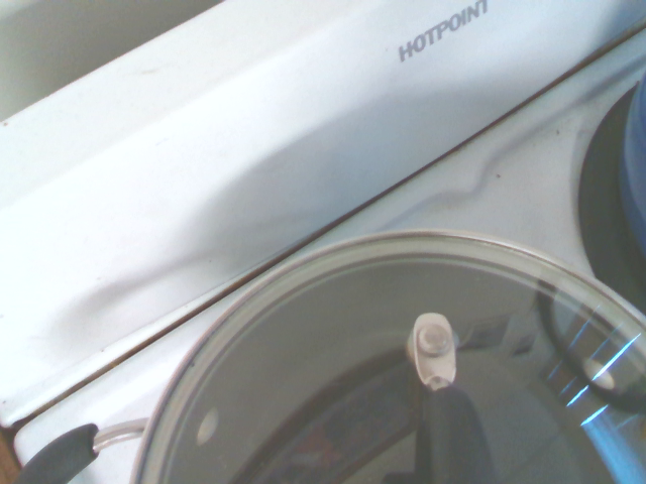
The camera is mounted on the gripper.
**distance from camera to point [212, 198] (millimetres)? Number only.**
257

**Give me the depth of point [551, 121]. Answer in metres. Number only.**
0.348

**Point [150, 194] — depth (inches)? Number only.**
9.2

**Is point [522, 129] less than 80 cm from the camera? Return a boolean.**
true

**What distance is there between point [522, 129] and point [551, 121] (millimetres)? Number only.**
17

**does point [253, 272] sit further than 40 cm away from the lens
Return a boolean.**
false

